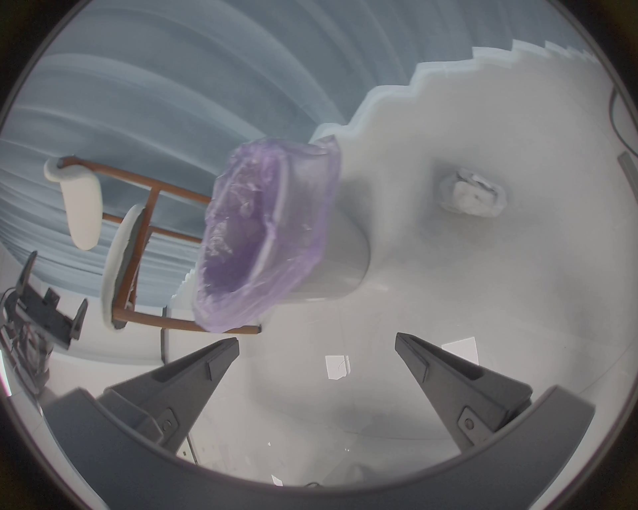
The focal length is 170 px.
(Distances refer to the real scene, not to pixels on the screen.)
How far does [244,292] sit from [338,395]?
1.053ft

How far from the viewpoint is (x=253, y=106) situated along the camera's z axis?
1.147ft

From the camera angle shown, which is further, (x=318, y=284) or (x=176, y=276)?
(x=176, y=276)

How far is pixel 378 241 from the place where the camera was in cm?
32.7

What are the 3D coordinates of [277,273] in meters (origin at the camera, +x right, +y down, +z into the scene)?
(-0.034, 0.015, 0.141)

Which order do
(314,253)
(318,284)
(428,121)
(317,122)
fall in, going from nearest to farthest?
(314,253) → (318,284) → (428,121) → (317,122)

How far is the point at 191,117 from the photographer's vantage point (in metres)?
0.34

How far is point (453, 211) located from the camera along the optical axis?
0.24 meters

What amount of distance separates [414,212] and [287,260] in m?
0.27

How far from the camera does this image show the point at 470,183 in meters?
0.16

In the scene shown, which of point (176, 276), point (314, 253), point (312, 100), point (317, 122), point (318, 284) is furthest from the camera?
point (176, 276)

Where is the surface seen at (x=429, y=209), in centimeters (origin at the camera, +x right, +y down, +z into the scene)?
(20.2, -8.3, 27.5)

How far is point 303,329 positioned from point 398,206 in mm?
348

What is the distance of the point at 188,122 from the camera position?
1.144 feet

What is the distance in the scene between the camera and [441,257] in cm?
24.8

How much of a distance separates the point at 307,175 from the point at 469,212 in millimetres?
244

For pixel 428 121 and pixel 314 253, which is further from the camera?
pixel 428 121

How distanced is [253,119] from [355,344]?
23.25 inches

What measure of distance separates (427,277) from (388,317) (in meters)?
0.10

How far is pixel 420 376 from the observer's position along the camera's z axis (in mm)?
66

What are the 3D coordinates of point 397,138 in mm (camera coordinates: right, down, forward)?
(189, -277, 341)

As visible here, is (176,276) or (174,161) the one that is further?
(176,276)

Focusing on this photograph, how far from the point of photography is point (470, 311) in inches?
7.92
